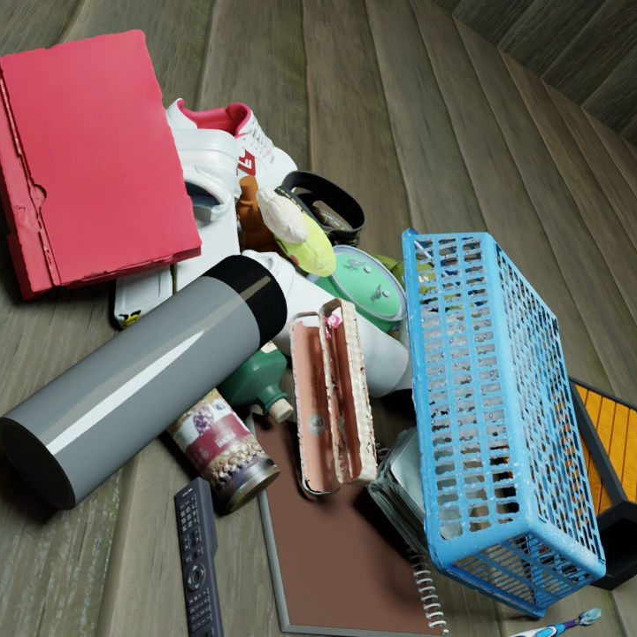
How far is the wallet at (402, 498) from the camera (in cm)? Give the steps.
Edges: (412, 427), (423, 555)
Real size across the line of sight ≈ 12.5 cm
Size in the image = sqrt((423 - 412)^2 + (555 - 427)^2) = 128 px
Focal length ≈ 810 px
Depth = focal length * real size / size in the image = 810 * 12.5 / 128 = 79.1 cm
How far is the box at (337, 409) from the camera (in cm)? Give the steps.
Edges: (325, 303), (339, 487)
Real size across the line of sight ≈ 17.4 cm
Size in the image = sqrt((339 - 325)^2 + (487 - 303)^2) = 185 px
Depth = focal length * real size / size in the image = 810 * 17.4 / 185 = 76.2 cm
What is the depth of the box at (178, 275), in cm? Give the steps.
Edges: (113, 294), (236, 213)
Real size across the line of sight ≈ 14.9 cm
Size in the image = sqrt((236 - 113)^2 + (294 - 213)^2) = 147 px
Depth = focal length * real size / size in the image = 810 * 14.9 / 147 = 82.1 cm
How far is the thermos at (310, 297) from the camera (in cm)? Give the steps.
Edges: (242, 253), (411, 375)
Real size across the line of sight ≈ 22.6 cm
Size in the image = sqrt((411 - 242)^2 + (375 - 253)^2) = 208 px
Depth = focal length * real size / size in the image = 810 * 22.6 / 208 = 88.0 cm
